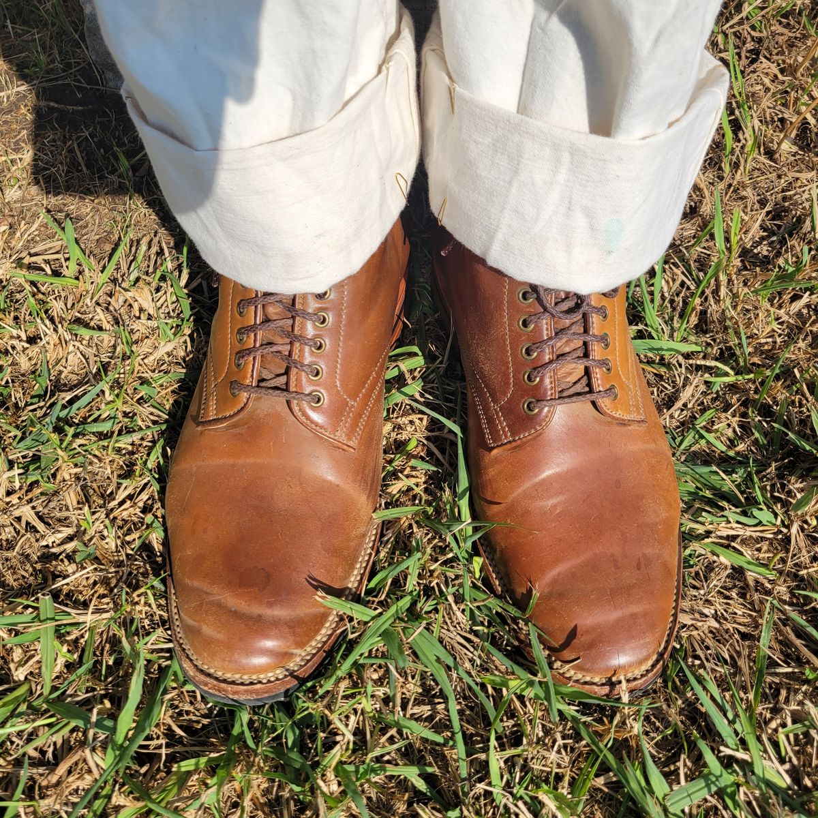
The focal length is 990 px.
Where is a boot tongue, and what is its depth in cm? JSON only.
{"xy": [569, 346], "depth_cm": 52.3}
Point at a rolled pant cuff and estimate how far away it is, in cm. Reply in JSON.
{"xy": [559, 183], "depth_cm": 43.4}
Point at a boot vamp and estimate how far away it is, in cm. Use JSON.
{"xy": [587, 536], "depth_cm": 50.5}
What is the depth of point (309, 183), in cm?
43.3
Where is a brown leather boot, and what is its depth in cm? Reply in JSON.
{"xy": [279, 479], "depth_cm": 51.1}
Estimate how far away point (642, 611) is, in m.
0.50
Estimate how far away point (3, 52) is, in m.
0.65
